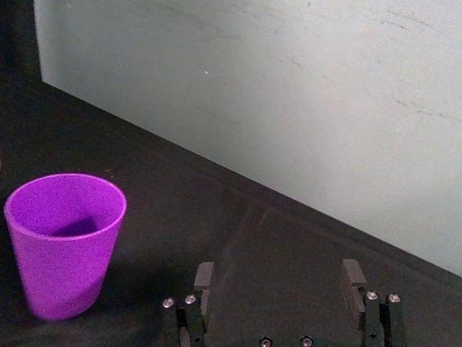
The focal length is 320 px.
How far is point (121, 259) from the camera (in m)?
0.275
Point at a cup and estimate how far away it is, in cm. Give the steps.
Pixel: (65, 218)
Endpoints: (57, 174), (89, 305)
Size in the image = sqrt((89 - 57)^2 + (305 - 174)^2) = 135 px
Physical size: about 9.6 cm
Distance = focal length * physical size / size in the image = 320 * 9.6 / 135 = 22.8 cm
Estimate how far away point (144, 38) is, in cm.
76.3
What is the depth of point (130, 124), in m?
0.474
